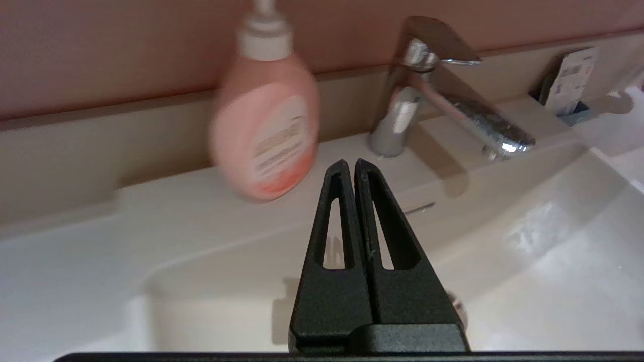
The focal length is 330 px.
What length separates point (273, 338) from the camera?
0.365 meters

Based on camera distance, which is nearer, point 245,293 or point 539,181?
point 245,293

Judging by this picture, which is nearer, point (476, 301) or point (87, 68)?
point (87, 68)

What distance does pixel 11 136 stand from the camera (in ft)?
0.925

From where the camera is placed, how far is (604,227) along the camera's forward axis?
1.430 ft

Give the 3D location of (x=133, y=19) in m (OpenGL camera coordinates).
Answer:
(-0.149, 0.133, -0.255)

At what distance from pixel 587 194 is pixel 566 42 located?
22.2 cm

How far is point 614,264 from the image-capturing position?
1.390 feet

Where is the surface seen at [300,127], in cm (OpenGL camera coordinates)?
(-2.0, 5.4, -29.5)

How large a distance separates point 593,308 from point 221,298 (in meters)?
0.459

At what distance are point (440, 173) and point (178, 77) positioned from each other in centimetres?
31.6

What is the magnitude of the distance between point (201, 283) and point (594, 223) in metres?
0.511

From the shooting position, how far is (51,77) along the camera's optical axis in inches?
10.33

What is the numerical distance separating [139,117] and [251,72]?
0.490ft

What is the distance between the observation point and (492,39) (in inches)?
16.41

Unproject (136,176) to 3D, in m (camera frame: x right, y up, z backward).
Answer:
(-0.210, 0.012, -0.366)

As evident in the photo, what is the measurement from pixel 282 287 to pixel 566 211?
1.359 ft

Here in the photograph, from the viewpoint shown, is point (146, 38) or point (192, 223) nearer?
point (146, 38)

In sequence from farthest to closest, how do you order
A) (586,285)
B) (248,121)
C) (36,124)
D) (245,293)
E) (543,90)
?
(543,90) > (586,285) > (245,293) > (36,124) > (248,121)

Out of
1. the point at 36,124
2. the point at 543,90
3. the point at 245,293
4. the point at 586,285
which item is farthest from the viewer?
the point at 543,90

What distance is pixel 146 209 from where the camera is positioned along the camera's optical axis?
1.119 feet

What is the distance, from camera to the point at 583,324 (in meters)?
0.401

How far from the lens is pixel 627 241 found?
418 millimetres
